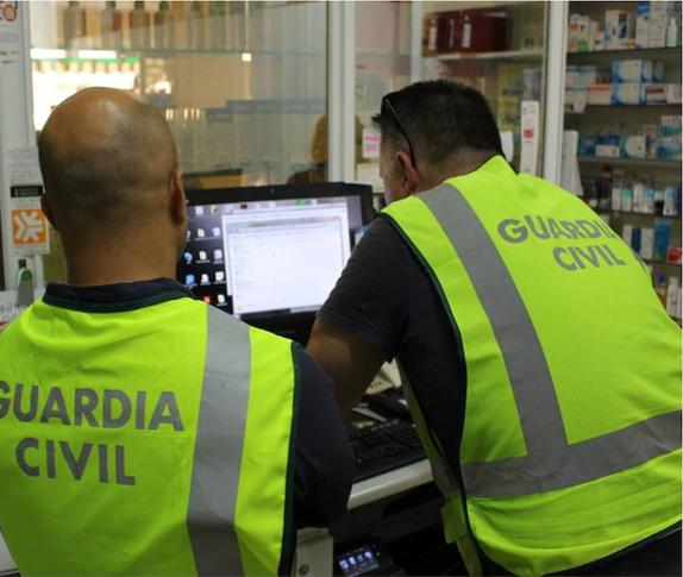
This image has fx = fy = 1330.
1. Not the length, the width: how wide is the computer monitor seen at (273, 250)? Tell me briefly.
Roughly 0.42 m.
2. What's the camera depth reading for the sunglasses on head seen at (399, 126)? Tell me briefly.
Approximately 2.36 m.
